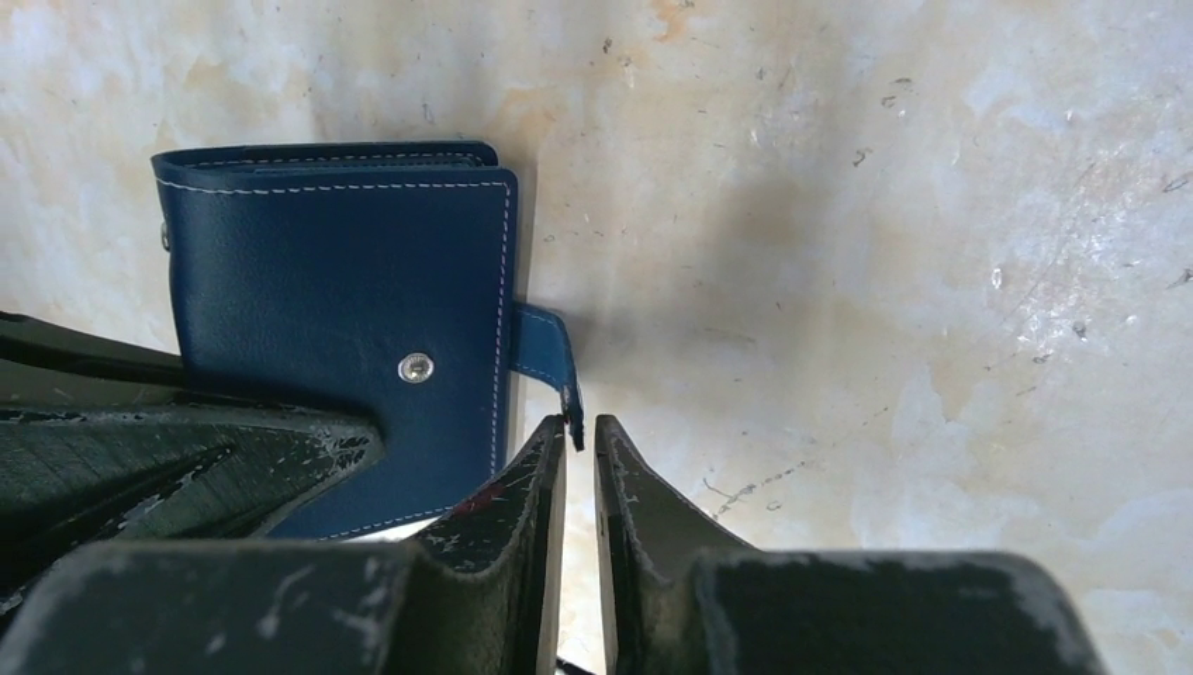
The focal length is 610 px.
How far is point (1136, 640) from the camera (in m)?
0.134
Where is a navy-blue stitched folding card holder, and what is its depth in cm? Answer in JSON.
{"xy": [345, 242], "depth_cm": 13.3}
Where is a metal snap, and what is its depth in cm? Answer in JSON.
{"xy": [415, 366], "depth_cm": 15.6}
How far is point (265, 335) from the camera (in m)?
0.135
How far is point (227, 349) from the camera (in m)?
0.133
